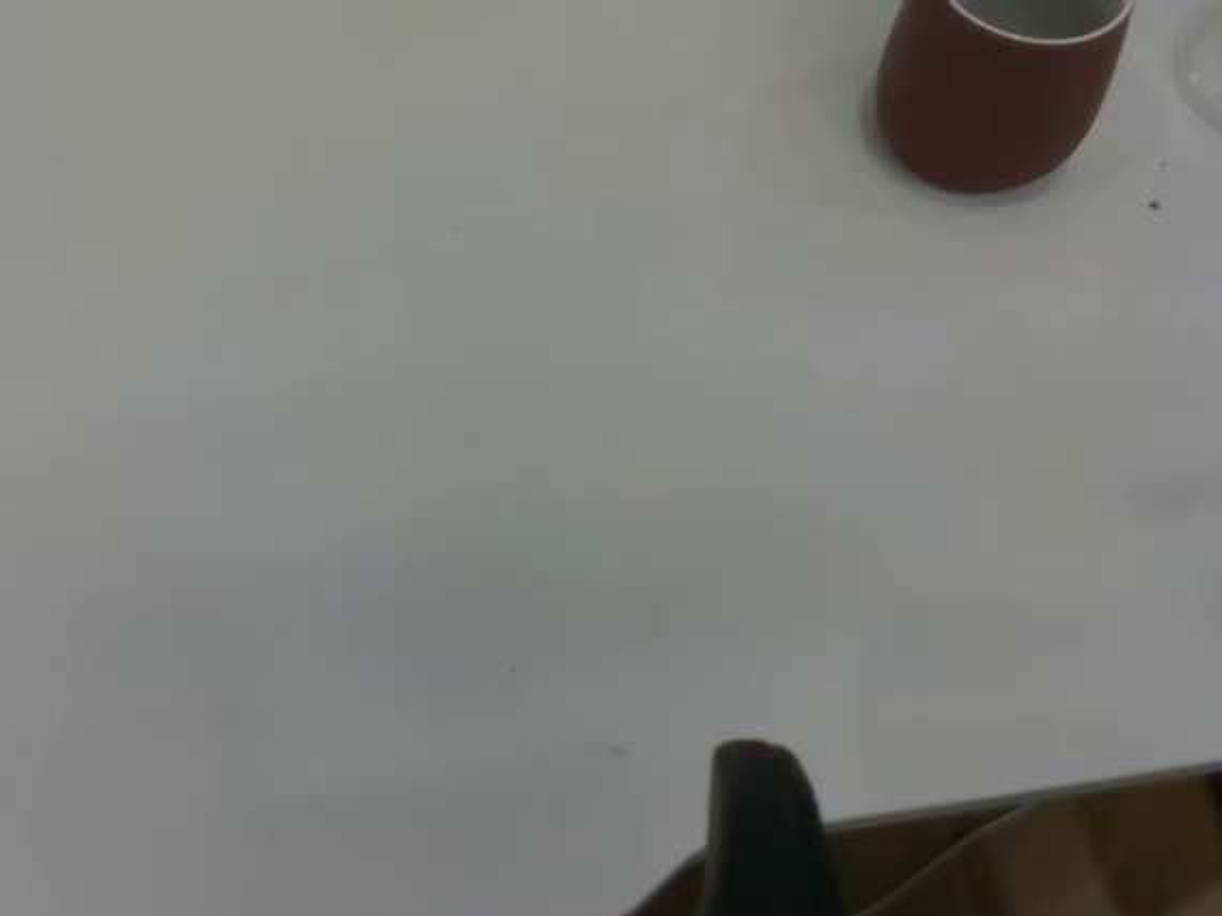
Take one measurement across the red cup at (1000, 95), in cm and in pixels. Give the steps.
Real span ≈ 9.0 cm
Opposite edges: (876, 95), (1104, 95)
Apparent span = 1104 − 876 = 228 px
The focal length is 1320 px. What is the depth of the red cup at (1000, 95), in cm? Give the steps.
Distance from the camera = focal length × real span ÷ apparent span = 1320 × 9.0 ÷ 228 = 52.1 cm
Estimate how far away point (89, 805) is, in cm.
45.2
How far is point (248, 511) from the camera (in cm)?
49.9
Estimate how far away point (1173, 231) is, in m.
0.564
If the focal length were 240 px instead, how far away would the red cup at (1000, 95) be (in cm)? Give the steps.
Distance from the camera = focal length × real span ÷ apparent span = 240 × 9.0 ÷ 228 = 9.5 cm
